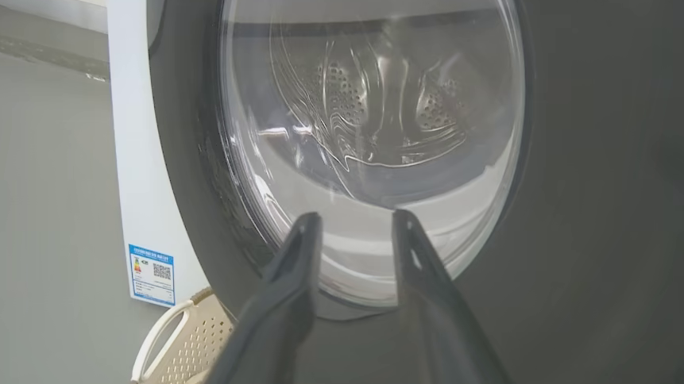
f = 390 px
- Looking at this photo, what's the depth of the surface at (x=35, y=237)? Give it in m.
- 0.690 metres
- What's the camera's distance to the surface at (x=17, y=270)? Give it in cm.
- 63.2 centimetres
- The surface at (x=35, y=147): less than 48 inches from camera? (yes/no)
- yes
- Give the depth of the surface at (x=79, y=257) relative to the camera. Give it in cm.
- 67.6 centimetres
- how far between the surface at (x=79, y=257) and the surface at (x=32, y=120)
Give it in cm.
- 51.3 centimetres
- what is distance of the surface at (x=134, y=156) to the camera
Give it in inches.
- 18.8 inches
